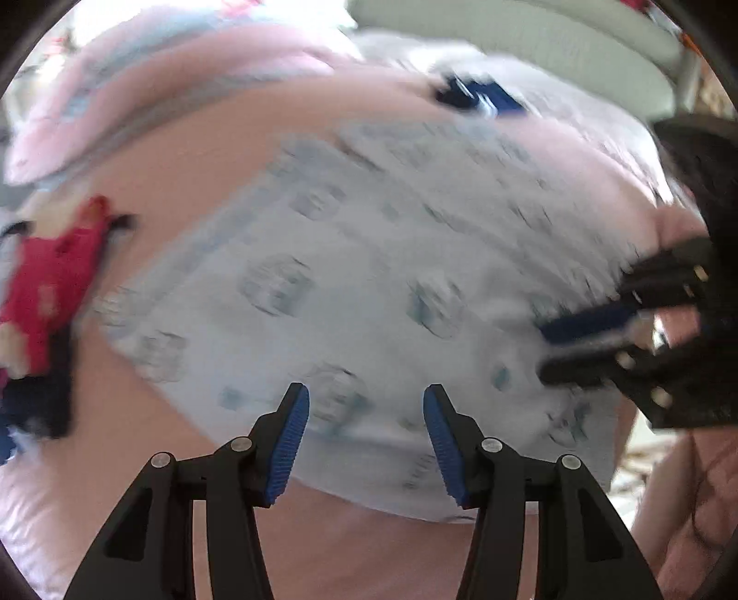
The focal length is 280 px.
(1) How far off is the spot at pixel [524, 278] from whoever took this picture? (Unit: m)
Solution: 0.165 metres
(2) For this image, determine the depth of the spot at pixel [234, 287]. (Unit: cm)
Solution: 15.4 centimetres
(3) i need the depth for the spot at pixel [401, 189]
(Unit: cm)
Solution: 20.4 centimetres
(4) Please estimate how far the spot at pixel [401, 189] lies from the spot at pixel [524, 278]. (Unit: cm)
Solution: 11.2 centimetres
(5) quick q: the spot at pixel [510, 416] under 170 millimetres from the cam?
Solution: Yes
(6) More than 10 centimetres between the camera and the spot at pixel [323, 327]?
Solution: Yes
